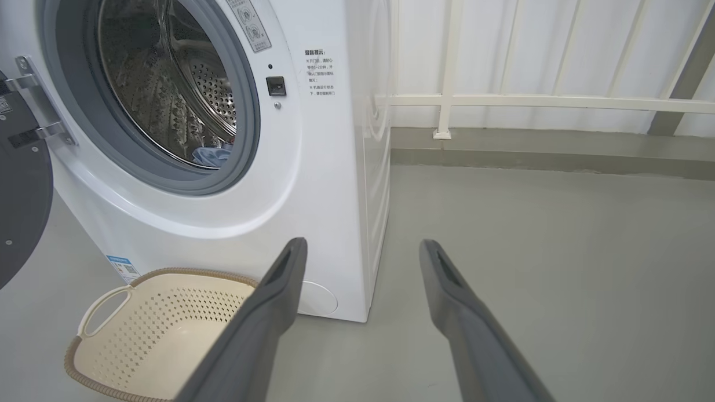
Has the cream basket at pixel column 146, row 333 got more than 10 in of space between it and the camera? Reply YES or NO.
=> YES
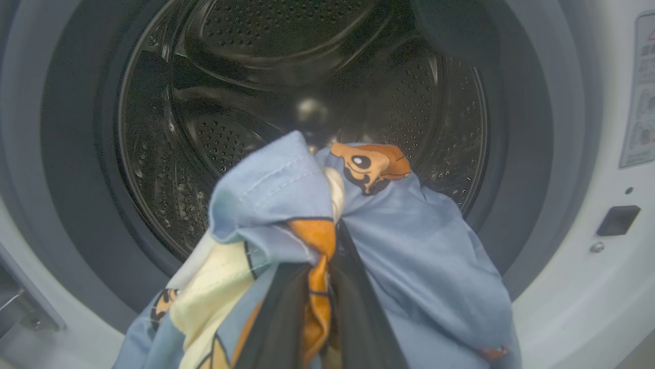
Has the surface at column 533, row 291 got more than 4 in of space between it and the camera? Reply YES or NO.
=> YES
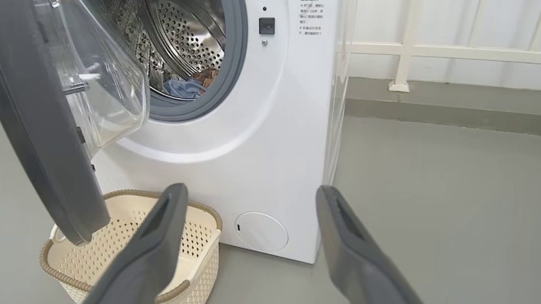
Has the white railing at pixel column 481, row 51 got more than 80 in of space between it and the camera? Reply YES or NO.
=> NO
